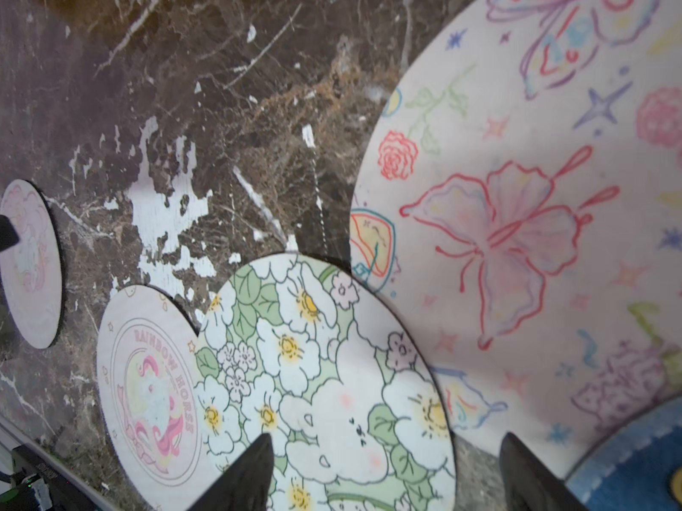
- Is the robot's tool lined up with the green-floral coaster located at x=323, y=376, allowing 3 cm of error?
1: No
2: Yes
- 1
- From the tips of the fingers, how far is it to the butterfly coaster located at x=531, y=230?
1: 4.5 cm
2: 1.4 cm
3: 2.5 cm
4: 7.9 cm
- 4
- Report the distance the green-floral coaster located at x=323, y=376 lies ahead of the fingertips along the gripper's heading.
1: 4.9 cm
2: 8.7 cm
- 1
